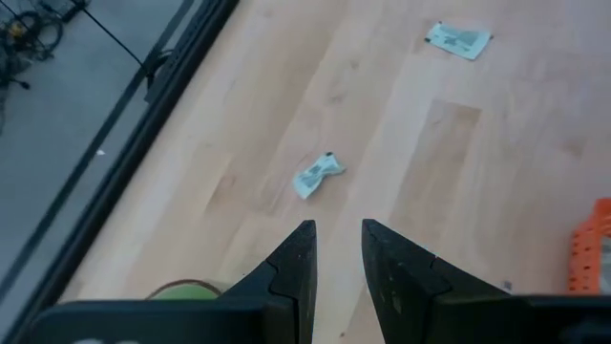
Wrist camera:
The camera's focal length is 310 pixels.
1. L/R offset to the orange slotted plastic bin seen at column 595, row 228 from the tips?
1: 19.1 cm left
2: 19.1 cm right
2
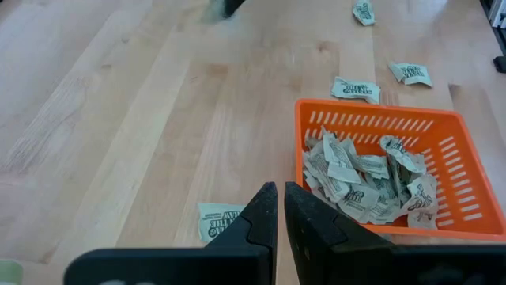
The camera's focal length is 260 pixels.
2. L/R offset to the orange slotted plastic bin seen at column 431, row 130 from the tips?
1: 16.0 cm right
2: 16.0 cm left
1
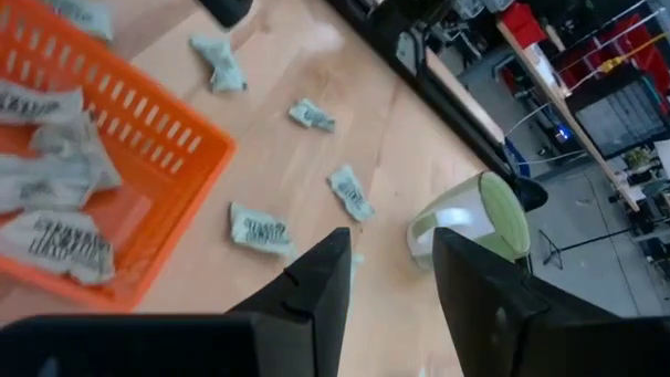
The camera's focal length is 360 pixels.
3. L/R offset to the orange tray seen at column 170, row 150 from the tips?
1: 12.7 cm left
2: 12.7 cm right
1
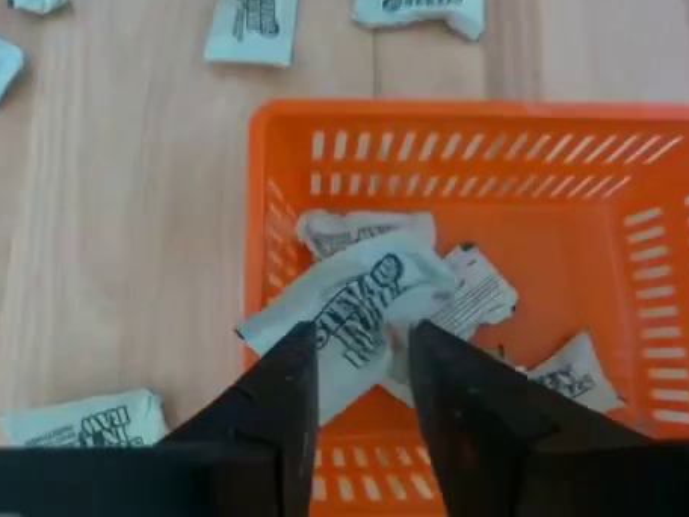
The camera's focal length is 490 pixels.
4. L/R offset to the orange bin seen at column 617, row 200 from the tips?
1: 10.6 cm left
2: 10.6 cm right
2
